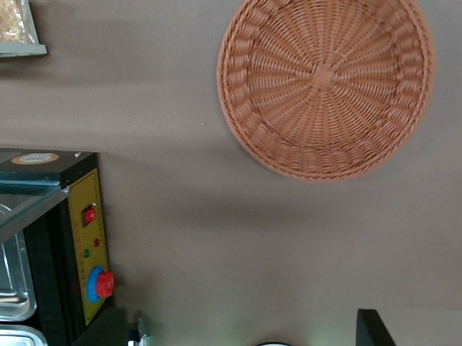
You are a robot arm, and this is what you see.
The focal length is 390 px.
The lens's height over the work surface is 0.608m.
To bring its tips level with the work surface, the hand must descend 0.472m.
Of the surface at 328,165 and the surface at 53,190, the surface at 328,165 is lower.
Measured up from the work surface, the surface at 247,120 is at 0.033m.
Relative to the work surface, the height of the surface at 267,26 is 0.016m.
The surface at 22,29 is 0.044m above the work surface.
